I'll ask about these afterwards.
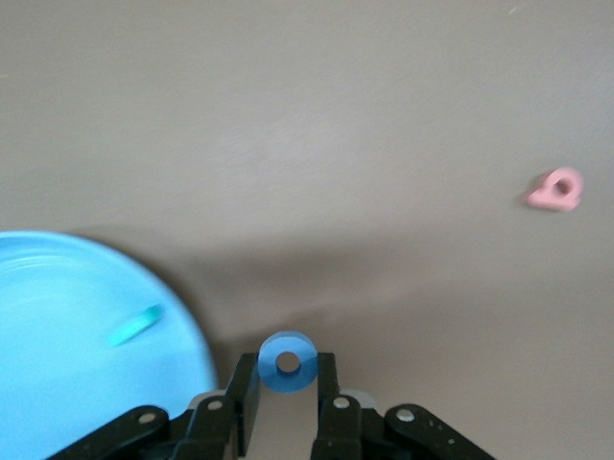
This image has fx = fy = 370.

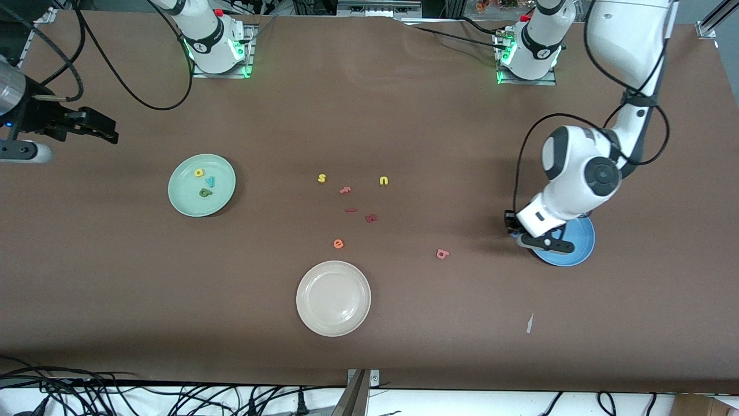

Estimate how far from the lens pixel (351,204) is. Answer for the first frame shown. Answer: 0.235 m
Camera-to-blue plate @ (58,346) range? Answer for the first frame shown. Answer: 0.219 m
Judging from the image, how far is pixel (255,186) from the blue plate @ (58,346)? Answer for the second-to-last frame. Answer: 0.151 m
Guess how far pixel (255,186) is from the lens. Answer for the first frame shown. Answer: 0.230 m
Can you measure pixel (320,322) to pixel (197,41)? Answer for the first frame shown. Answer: 0.189 m
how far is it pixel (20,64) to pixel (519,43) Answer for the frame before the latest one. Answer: 0.305 m
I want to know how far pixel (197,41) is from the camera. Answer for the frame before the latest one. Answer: 0.222 m
